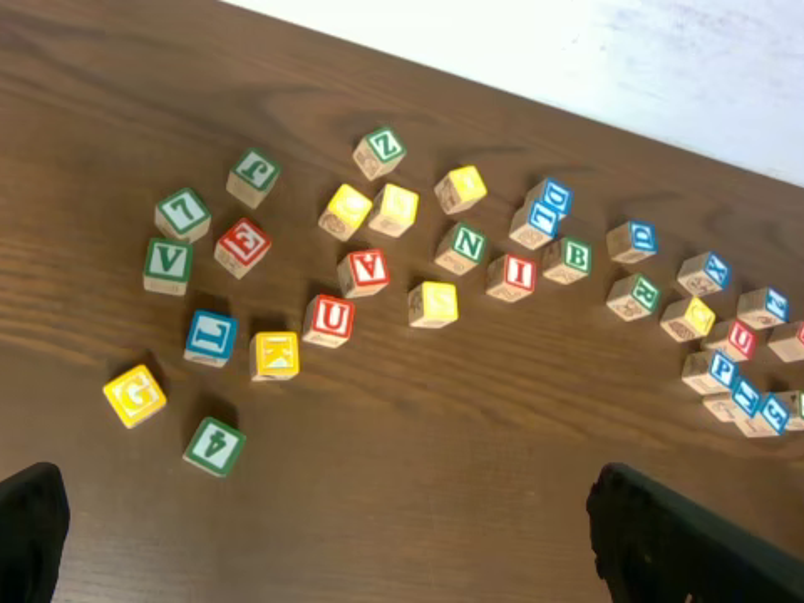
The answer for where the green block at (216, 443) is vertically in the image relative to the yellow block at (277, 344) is down.
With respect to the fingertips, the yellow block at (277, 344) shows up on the left side of the frame.
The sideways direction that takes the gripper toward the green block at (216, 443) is left.
